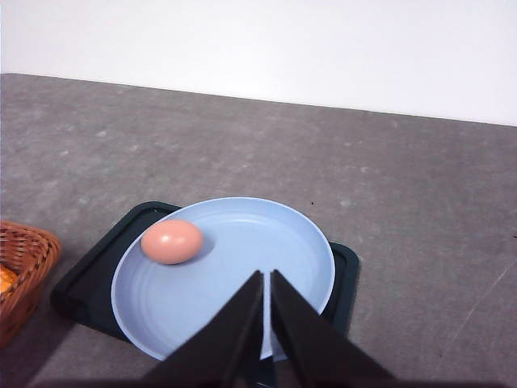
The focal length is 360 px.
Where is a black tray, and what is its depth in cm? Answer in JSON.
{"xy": [81, 295], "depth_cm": 34.5}
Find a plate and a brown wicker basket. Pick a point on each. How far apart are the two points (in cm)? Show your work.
Plate: at (162, 303), depth ≈ 33.1 cm
Brown wicker basket: at (29, 250), depth ≈ 32.7 cm
Difference across the image ≈ 12.7 cm
Depth difference = 33.1 − 32.7 = 0.4 cm
Distance = √(difference across the image² + depth difference²) = √(12.7² + 0.4²) = 12.7 cm
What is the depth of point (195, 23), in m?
0.673
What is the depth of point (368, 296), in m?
0.346
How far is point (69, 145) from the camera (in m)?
0.580
